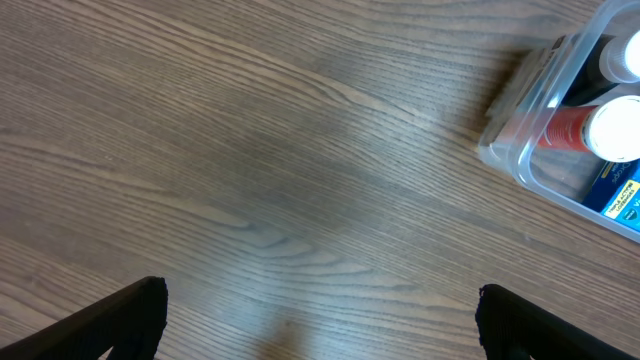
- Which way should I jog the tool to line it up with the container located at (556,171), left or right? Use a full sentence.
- To line up with the container located at (556,171), the gripper must shift right.
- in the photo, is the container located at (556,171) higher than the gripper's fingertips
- Yep.
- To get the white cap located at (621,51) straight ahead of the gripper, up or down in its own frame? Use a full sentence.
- In the gripper's frame, the vertical direction toward the white cap located at (621,51) is up.
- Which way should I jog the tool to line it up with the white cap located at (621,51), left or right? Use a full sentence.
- To line up with the white cap located at (621,51), the gripper must shift right.
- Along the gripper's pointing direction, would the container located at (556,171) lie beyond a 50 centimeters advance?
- Nope.
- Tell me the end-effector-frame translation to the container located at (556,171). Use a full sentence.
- The hand-frame displacement from the fingertips to the container located at (556,171) is 22.6 centimeters to the right, 5.5 centimeters down and 21.1 centimeters forward.
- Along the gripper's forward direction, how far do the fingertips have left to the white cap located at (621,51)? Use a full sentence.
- The remaining forward travel before the fingers are even with the white cap located at (621,51) is 13.3 centimeters.
